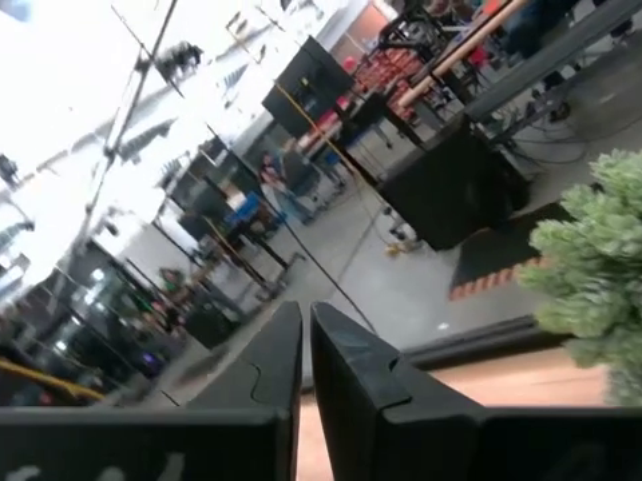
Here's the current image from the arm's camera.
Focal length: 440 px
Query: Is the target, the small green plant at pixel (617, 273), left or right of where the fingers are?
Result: Should be right.
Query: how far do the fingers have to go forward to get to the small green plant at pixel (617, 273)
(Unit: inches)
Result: Still 3.6in.
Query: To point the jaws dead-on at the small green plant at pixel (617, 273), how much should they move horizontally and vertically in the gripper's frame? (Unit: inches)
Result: Shift 6.1in right and 1.2in down.
